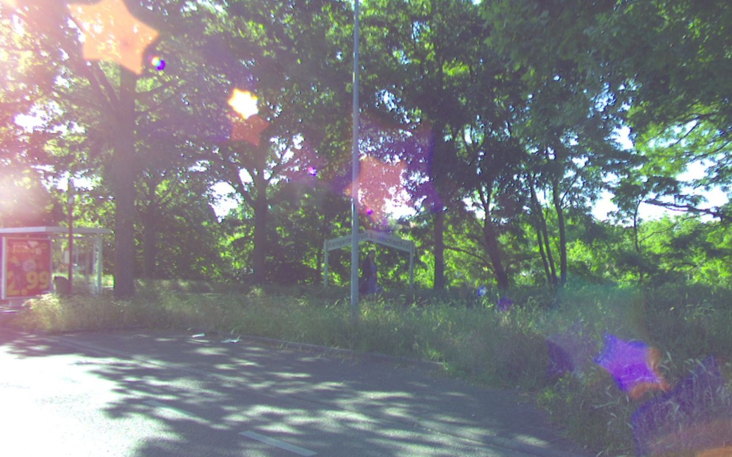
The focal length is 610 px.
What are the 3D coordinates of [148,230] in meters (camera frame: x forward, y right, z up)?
(33.46, -11.46, -0.13)

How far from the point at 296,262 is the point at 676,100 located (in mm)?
20944

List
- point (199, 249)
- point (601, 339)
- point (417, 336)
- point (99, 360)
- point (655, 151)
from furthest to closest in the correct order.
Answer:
1. point (199, 249)
2. point (655, 151)
3. point (99, 360)
4. point (417, 336)
5. point (601, 339)

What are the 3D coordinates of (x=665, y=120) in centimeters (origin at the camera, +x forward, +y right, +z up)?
(1040, 536, 187)

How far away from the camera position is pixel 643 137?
23.7 meters

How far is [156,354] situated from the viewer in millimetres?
10338

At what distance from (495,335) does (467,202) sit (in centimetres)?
1615

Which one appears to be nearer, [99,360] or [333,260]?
[99,360]

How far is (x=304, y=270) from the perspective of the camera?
27.6m

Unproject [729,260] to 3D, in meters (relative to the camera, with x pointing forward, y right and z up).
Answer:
(23.61, 14.99, -1.29)

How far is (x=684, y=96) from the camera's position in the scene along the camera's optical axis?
770 centimetres

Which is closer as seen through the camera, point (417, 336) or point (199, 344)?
point (417, 336)

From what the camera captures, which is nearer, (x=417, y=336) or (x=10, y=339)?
(x=417, y=336)

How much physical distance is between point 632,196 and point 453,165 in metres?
8.73

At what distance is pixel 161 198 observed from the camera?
3653 cm

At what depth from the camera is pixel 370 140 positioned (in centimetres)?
2868

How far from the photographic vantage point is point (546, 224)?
22.3 metres

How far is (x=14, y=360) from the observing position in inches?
400

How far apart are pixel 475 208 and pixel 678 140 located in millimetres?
13563

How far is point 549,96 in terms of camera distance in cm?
532

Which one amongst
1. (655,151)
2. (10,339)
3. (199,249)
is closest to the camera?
(10,339)

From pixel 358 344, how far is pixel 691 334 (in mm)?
5074

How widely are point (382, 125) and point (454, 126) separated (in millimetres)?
2450
